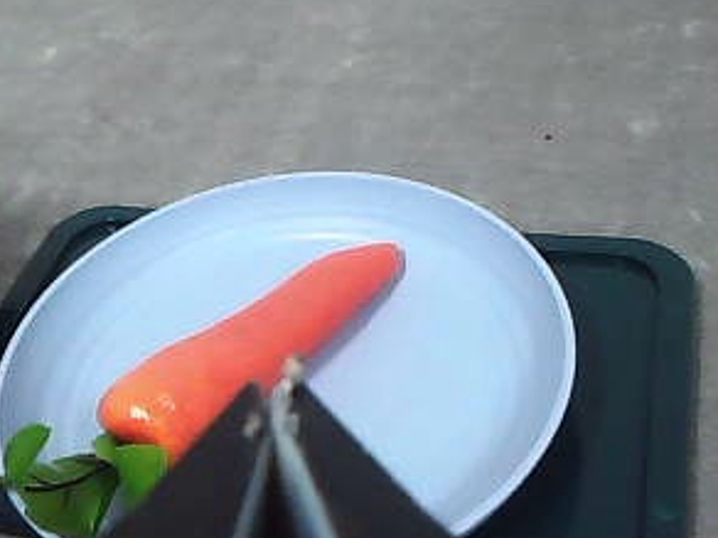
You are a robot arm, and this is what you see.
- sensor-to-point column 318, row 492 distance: 10.1 centimeters
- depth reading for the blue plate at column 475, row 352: 39.9 centimeters
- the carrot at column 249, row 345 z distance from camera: 37.3 centimeters
